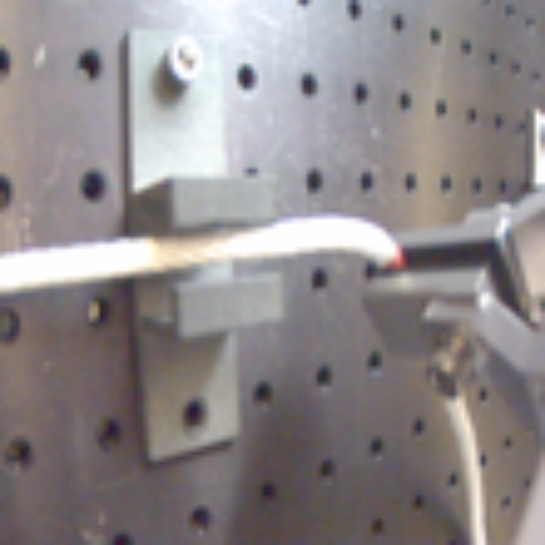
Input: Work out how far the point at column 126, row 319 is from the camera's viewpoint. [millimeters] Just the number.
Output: 134
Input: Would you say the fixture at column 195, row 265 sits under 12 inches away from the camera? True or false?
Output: true
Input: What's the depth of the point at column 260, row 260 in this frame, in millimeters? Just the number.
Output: 158
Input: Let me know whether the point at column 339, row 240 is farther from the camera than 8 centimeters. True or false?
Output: true
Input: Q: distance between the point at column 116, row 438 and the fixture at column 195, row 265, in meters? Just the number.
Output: 0.04
